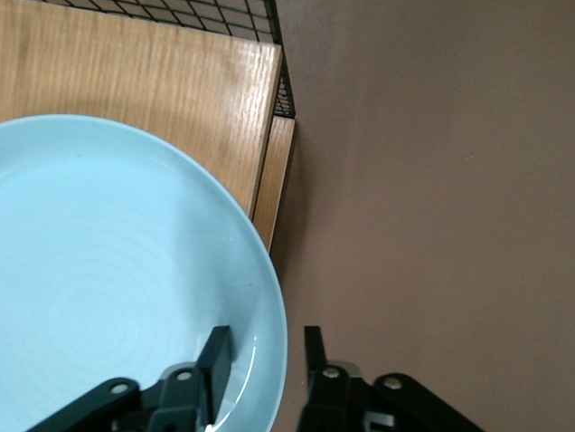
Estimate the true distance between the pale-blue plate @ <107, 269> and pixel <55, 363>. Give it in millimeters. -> Roughly 51 mm in a straight line.
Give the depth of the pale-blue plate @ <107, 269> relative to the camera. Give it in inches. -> Looks like 6.3 in.
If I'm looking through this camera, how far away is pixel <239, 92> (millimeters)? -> The camera is 152 mm from pixel <239, 92>.
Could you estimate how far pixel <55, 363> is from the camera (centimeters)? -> Roughly 16.2 cm from the viewpoint.
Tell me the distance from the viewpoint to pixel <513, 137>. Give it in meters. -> About 0.302 m.
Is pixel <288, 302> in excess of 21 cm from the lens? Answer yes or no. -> Yes.
